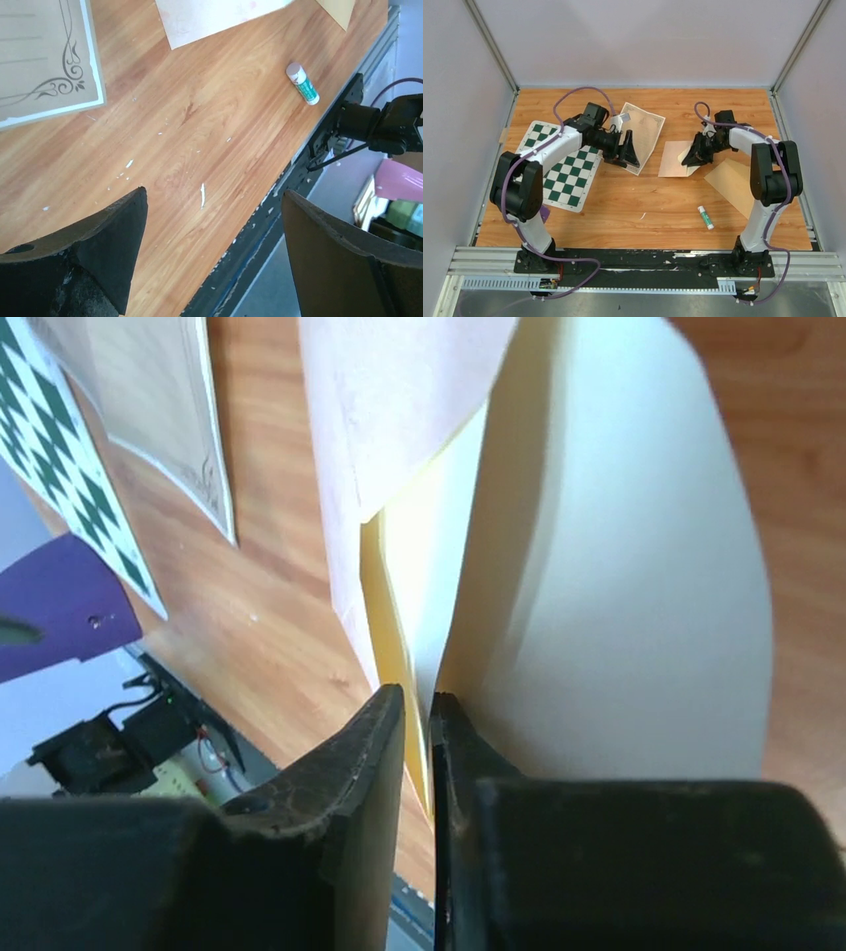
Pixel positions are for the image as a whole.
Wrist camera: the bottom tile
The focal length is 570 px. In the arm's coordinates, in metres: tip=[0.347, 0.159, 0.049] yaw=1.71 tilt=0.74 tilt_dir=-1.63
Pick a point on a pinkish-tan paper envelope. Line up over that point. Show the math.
Pinkish-tan paper envelope: at (399, 408)
Where the gripper would land: (446, 673)
Gap right in the image ≈ -0.028 m
Gap up in the image ≈ 0.061 m
Image right, in the arm's axes = (cos(yaw), sin(yaw)) = (cos(1.71), sin(1.71)) = (-0.139, 0.990)
Image up, in the arm's axes = (-sin(yaw), cos(yaw)) = (-0.990, -0.139)
Move = gap right * image right + gap up * image up = -0.028 * (-0.139, 0.990) + 0.061 * (-0.990, -0.139) = (-0.056, -0.036) m
Target = tip + move = (0.347, 0.159) + (-0.056, -0.036) = (0.291, 0.123) m
Length of the move = sqrt((-0.056)^2 + (-0.036)^2) = 0.067 m
Already lined up (within 0.02 m)? 0.067 >= 0.02, so no
